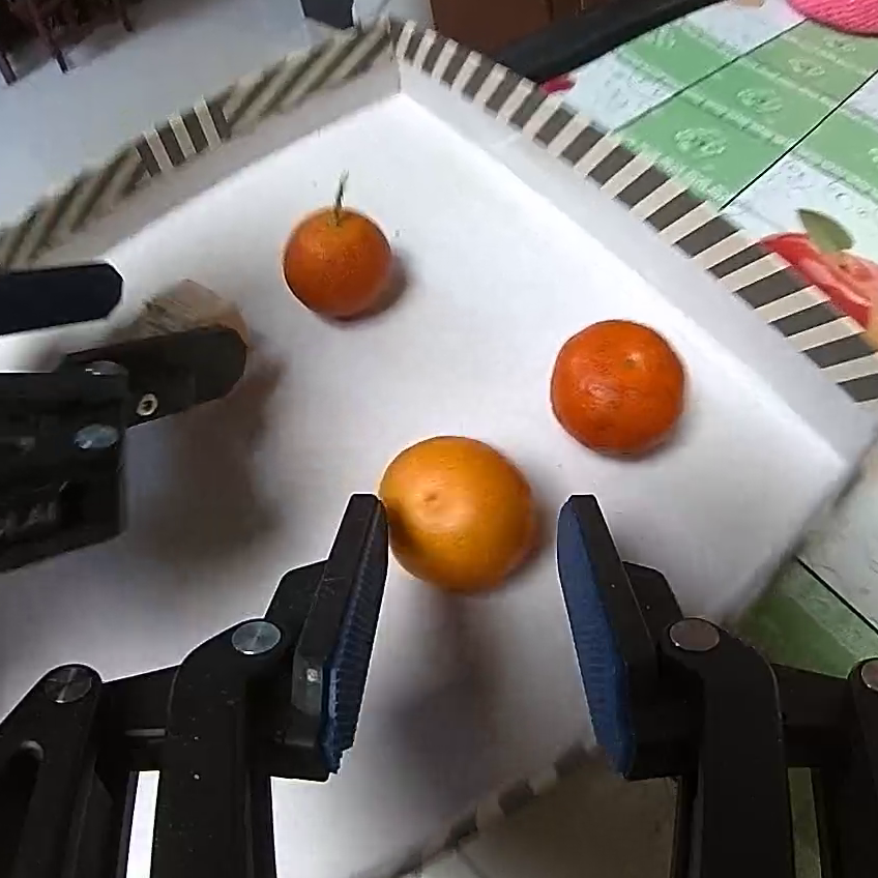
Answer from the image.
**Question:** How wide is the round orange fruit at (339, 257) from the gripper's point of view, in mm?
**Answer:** 30

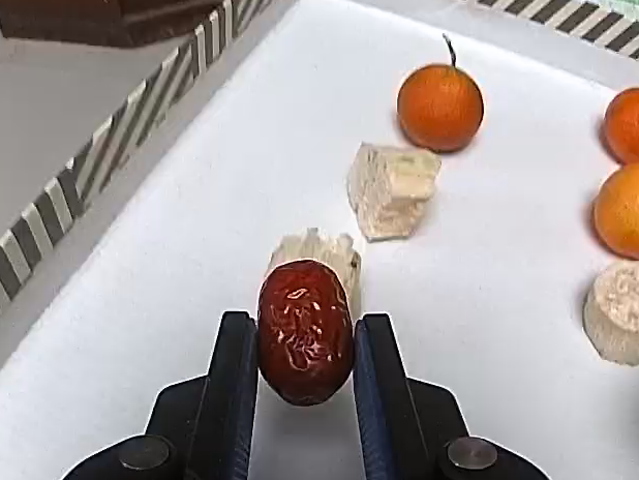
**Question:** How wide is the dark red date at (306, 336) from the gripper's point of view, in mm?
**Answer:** 17

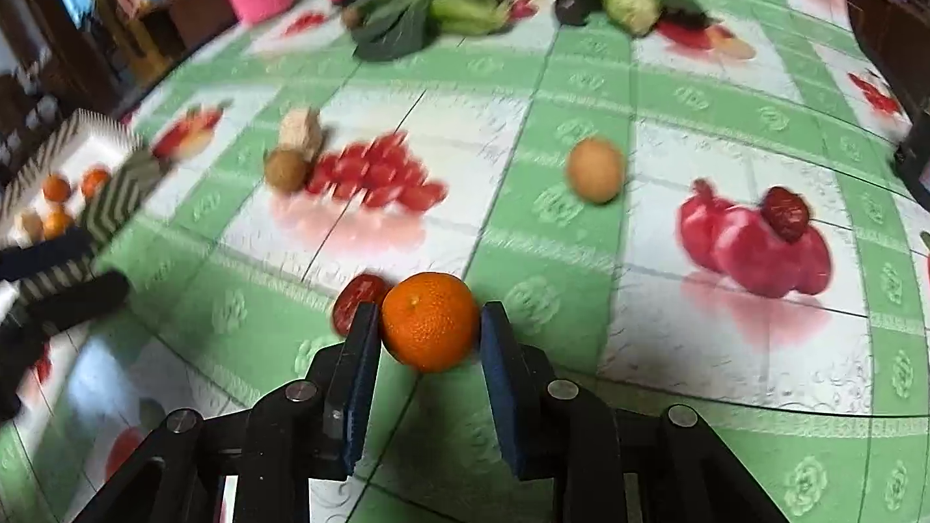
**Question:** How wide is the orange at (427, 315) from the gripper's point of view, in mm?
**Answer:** 28

